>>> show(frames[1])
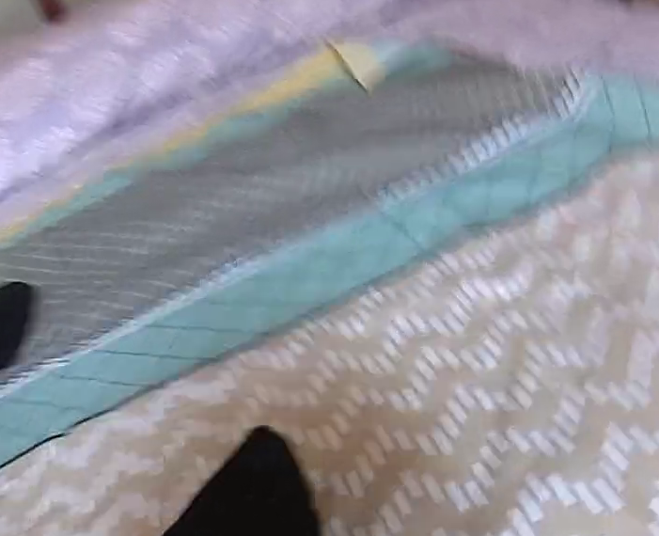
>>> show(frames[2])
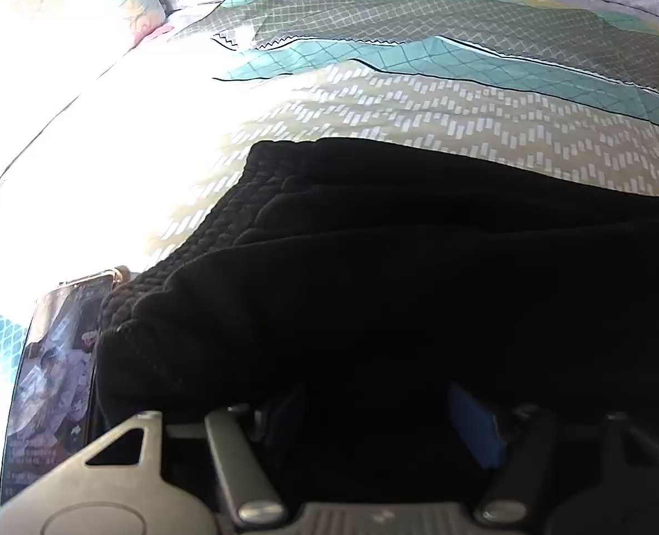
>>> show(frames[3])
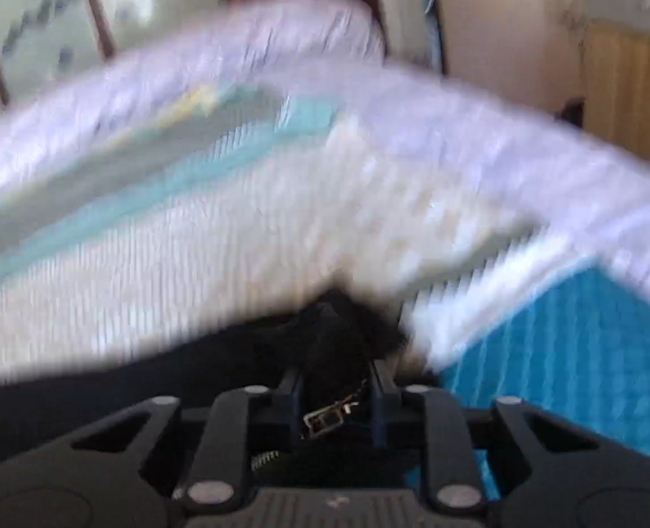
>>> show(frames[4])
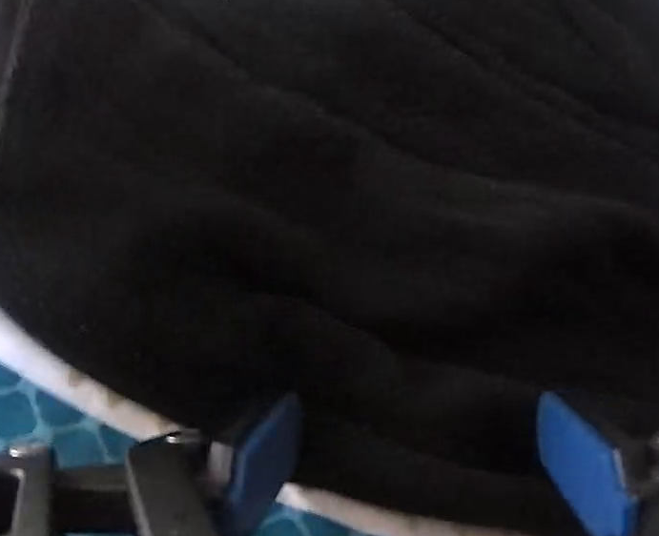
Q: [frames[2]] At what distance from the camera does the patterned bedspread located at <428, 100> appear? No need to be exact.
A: The camera sees the patterned bedspread located at <428, 100> at a depth of 308 millimeters.
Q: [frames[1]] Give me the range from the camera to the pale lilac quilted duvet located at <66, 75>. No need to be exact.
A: Measured from the camera, the pale lilac quilted duvet located at <66, 75> is 786 millimeters away.
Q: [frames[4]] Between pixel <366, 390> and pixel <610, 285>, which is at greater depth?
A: Of pixel <366, 390> and pixel <610, 285>, the one with the larger depth is pixel <610, 285>.
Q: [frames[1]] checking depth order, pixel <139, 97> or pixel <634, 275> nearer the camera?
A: Pixel <139, 97> and pixel <634, 275> differ in depth, and the closer of them is pixel <634, 275>.
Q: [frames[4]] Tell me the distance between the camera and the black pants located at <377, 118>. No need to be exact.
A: The black pants located at <377, 118> appear at a camera distance of 184 millimeters.
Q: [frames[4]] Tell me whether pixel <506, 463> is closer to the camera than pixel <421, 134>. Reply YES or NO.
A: YES
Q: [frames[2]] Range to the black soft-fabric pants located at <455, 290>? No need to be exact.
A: As far as I can tell, the black soft-fabric pants located at <455, 290> are 149 millimeters from the camera.
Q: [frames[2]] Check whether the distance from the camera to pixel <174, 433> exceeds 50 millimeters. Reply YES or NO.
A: YES
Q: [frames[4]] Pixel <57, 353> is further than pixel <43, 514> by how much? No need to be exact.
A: Subtracting the depth of pixel <43, 514> from that of pixel <57, 353> gives 65 millimeters.
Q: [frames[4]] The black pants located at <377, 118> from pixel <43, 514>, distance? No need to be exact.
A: Straight-line distance, the black pants located at <377, 118> to pixel <43, 514>: 134 millimeters.
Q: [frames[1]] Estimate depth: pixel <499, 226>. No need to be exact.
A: Seen from the camera, pixel <499, 226> lies at a depth of 352 millimeters.
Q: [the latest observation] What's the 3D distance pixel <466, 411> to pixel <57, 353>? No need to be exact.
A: distance from pixel <466, 411> to pixel <57, 353> is roughly 91 millimeters
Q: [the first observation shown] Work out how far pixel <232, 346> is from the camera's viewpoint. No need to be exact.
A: The distance between the camera and pixel <232, 346> comes out to 353 millimeters.
